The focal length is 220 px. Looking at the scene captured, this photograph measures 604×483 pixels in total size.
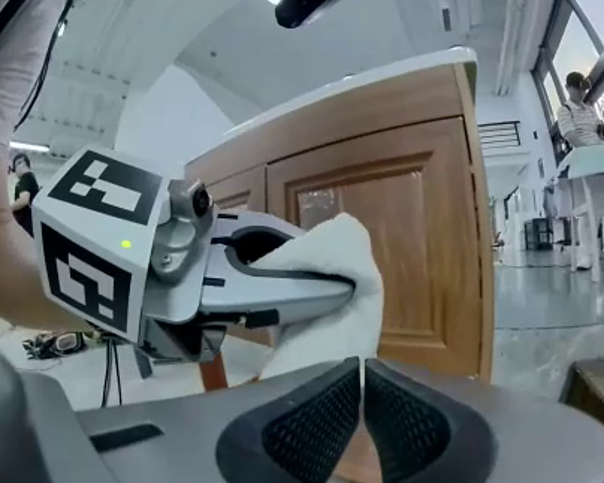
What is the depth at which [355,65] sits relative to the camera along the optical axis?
18.722ft

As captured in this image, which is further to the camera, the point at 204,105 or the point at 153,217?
the point at 204,105

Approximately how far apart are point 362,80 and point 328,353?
1.027 feet

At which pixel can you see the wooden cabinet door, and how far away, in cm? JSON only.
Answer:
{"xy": [393, 241], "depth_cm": 23.4}

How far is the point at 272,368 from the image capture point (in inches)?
6.50

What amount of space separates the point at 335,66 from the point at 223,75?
3.618 m

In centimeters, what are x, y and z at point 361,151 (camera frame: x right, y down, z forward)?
(6.6, -10.7, 25.1)

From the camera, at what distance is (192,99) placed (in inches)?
159.93

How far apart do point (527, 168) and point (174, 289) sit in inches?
294.04

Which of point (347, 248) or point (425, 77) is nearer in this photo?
point (347, 248)

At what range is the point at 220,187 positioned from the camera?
423 millimetres

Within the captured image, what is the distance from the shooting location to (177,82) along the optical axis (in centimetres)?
374.6

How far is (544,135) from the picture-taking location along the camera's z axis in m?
3.024

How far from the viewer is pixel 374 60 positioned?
5372 millimetres

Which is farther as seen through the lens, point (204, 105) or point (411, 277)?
point (204, 105)

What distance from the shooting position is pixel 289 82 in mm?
6834

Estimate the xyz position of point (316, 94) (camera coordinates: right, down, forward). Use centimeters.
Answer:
(1.1, -20.9, 29.5)

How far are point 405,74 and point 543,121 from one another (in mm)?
6621
